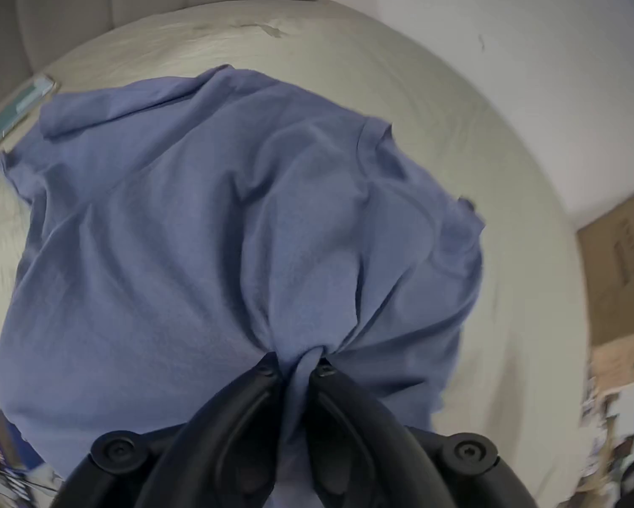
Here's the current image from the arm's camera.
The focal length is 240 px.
| the point at (208, 127) depth value | 0.130 m |
| the point at (181, 393) distance from viewpoint | 0.088 m |
| distance from camera to the point at (481, 298) | 0.191 m |
